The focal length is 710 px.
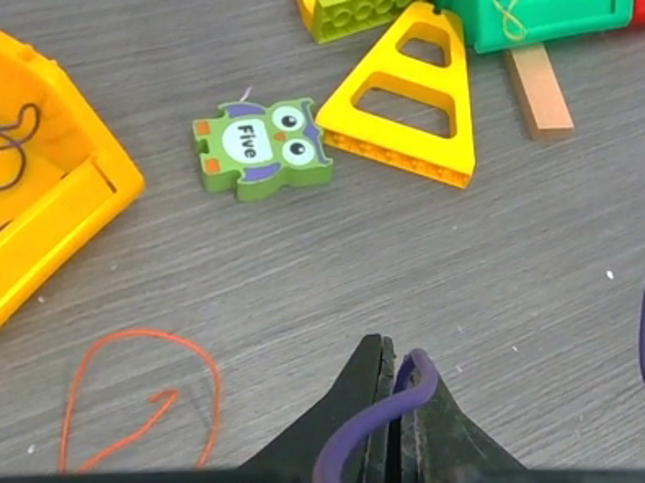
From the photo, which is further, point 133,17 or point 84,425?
point 133,17

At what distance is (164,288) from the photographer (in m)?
0.37

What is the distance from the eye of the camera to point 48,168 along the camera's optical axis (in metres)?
0.39

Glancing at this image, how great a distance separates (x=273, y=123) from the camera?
40.2 centimetres

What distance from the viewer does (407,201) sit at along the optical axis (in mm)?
408

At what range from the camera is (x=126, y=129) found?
412 millimetres

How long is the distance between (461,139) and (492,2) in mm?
87

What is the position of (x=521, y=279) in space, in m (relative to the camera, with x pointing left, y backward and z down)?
(-0.114, -0.391, 0.022)

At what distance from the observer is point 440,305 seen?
1.240ft

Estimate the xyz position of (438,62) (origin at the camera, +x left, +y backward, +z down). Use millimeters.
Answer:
(-77, -461, -117)

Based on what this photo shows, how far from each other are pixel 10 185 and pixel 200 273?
106 millimetres

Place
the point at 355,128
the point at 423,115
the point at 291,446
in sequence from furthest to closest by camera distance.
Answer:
the point at 423,115, the point at 355,128, the point at 291,446

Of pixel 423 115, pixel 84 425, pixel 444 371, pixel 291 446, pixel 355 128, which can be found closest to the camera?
pixel 291 446

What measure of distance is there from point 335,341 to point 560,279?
0.450 ft

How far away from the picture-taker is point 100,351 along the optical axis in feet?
1.15

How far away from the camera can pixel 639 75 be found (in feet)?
1.57

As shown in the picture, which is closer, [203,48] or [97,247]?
[97,247]

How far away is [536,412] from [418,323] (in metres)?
0.08

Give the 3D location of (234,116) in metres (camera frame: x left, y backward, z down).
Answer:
(0.047, -0.401, -0.068)

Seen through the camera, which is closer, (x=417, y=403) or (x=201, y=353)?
(x=417, y=403)

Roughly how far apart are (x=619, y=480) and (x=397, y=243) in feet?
1.19

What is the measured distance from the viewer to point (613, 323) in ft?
1.25

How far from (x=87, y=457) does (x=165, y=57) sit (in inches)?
9.29
